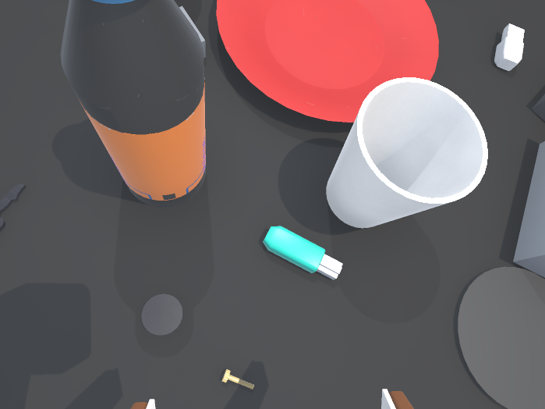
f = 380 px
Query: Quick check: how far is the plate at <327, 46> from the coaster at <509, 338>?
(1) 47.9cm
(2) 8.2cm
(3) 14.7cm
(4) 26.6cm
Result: 4
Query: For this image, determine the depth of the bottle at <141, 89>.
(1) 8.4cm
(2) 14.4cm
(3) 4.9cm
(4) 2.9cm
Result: 2
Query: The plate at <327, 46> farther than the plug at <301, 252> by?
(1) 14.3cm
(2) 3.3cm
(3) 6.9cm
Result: 3
